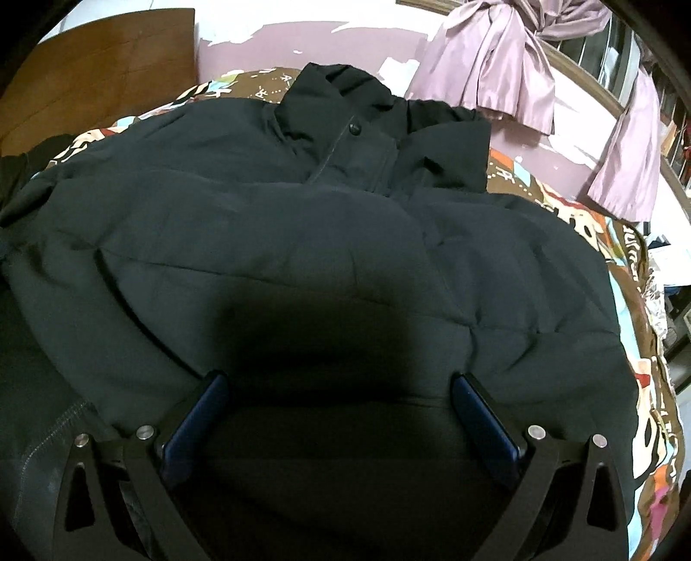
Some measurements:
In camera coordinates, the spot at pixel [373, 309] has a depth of 10.6 cm.
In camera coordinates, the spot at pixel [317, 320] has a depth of 10.1 cm.
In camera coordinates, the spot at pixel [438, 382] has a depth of 10.4 cm.
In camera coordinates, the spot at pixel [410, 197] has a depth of 20.0 cm.
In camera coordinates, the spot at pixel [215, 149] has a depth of 18.5 cm.
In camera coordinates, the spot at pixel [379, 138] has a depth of 23.5 cm.
